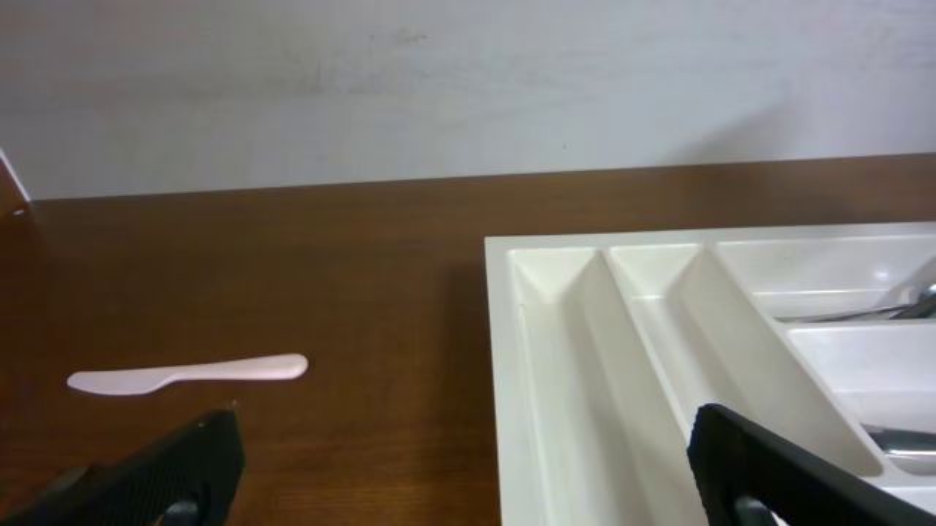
Q1. Looking at the gripper, is the white utensil @ [284, 366] off to its left or its right? Answer in JSON.
A1. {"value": "left"}

Q2. Checking: how far is the white utensil @ [284, 366] from my camera right now? I need it in cm. Answer in JSON.
A2. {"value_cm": 34.1}

